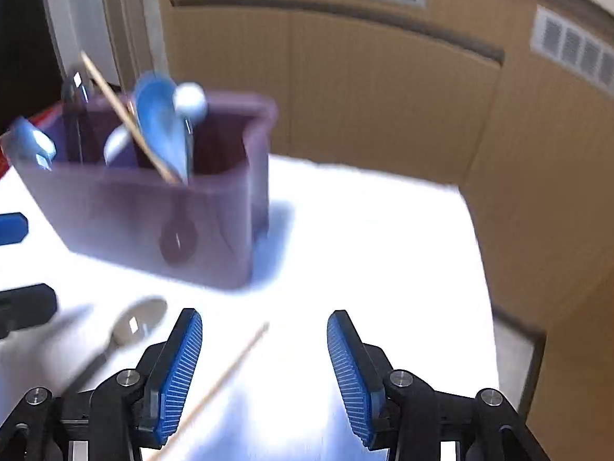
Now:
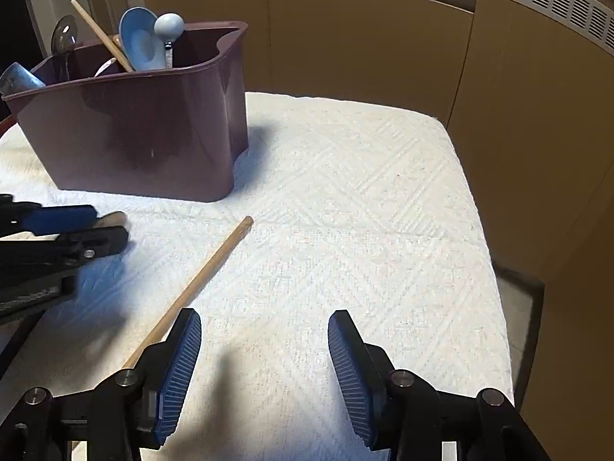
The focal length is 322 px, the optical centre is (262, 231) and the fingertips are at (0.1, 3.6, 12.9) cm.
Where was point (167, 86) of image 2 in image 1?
[191, 200]
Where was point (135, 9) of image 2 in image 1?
[154, 79]
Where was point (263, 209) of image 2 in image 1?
[282, 300]
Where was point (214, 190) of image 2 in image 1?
[234, 278]
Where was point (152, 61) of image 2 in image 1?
[170, 139]
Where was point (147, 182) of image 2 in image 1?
[164, 262]
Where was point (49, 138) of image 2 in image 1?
[59, 208]
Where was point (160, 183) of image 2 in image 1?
[177, 265]
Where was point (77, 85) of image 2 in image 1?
[92, 179]
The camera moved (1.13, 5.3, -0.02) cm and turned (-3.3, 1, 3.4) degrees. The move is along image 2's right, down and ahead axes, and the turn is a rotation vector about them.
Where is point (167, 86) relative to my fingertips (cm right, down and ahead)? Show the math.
In image 1: (191, 200)
Lens distortion: too large to triangulate
Depth by eye ~ 15.8 cm
Right of the camera ~ -5.2 cm
Down from the camera ~ -7.9 cm
From the fingertips = (right, down, depth) - fingertips = (-5.2, -7.9, 15.8) - (0.1, 3.6, 12.9) = (-5.3, -11.5, 2.9) cm
Between the fingers? no
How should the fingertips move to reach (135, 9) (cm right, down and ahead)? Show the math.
In image 1: (154, 79)
Lens distortion: too large to triangulate
Depth by eye ~ 18.1 cm
Right of the camera ~ -9.3 cm
Down from the camera ~ -16.3 cm
From the fingertips = (right, down, depth) - fingertips = (-9.3, -16.3, 18.1) - (0.1, 3.6, 12.9) = (-9.4, -19.9, 5.2) cm
Between the fingers? no
